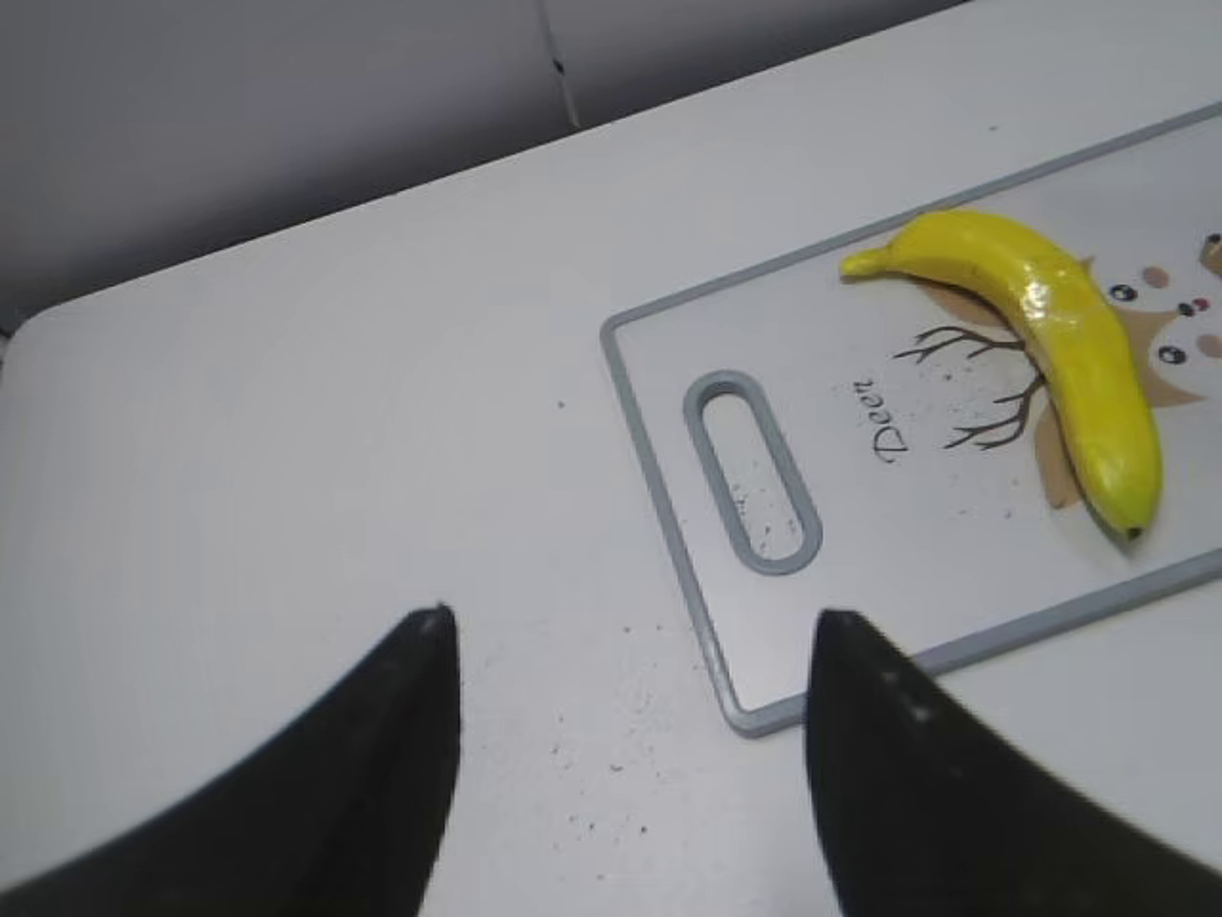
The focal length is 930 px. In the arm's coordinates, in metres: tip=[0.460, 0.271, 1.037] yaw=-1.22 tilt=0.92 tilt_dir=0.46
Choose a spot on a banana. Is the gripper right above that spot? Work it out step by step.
Banana: at (982, 253)
Spot straight below the gripper: (727, 902)
Error right in the image ≈ 0.135 m
Error up in the image ≈ 0.267 m
Image right, in the arm's axes = (cos(yaw), sin(yaw)) = (cos(-1.22), sin(-1.22)) = (0.344, -0.939)
Image up, in the arm's axes = (-sin(yaw), cos(yaw)) = (0.939, 0.344)
Move = error right · image right + error up · image up = 0.135 · (0.344, -0.939) + 0.267 · (0.939, 0.344) = (0.297, -0.035) m
New position = tip + move = (0.460, 0.271) + (0.297, -0.035) = (0.757, 0.236) m
Length of the move = √(0.297² + (-0.035)²) = 0.299 m
Lined up (within 0.02 m)? 0.299 ≥ 0.02, so no
